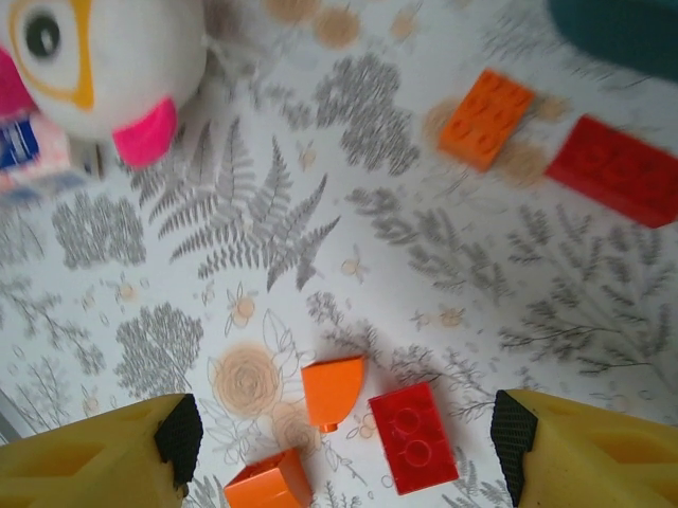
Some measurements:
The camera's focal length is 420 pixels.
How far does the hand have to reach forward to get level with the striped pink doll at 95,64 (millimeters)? Something like 158 mm.
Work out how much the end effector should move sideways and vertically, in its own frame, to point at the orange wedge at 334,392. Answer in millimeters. You'd move 4 mm left and 76 mm down.
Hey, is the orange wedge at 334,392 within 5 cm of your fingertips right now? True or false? false
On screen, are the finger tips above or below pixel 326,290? The finger tips appear below pixel 326,290 in the shot.
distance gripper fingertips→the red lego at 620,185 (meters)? The gap is 0.195 m.
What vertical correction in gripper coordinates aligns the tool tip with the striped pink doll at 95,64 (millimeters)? Move the gripper 71 mm up.
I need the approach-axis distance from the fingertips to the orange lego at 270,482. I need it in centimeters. Around 6.7 cm forward.
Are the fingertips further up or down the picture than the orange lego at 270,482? The fingertips are further up in the picture.
